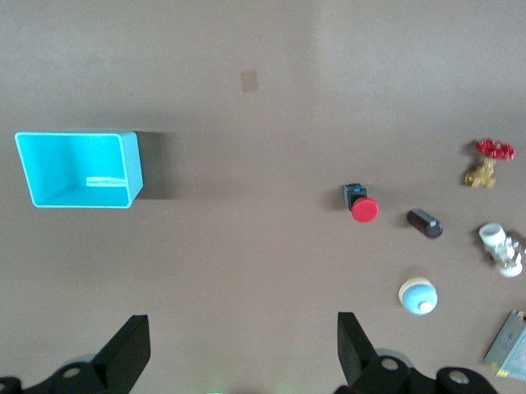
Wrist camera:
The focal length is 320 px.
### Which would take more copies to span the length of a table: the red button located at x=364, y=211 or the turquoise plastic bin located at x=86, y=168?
The red button.

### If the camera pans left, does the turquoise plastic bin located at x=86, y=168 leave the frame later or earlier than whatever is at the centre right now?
Later.

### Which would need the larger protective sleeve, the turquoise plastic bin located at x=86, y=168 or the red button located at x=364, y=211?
The turquoise plastic bin.

